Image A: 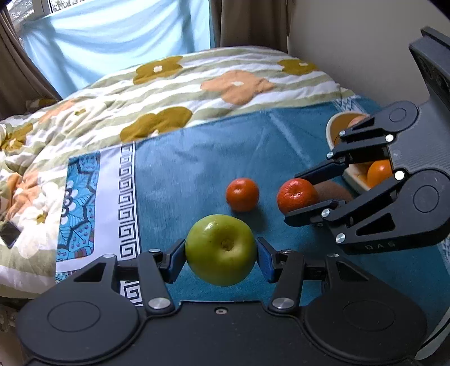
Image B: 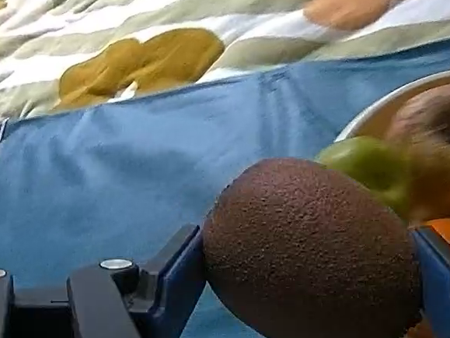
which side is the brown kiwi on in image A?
right
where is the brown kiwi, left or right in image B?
right
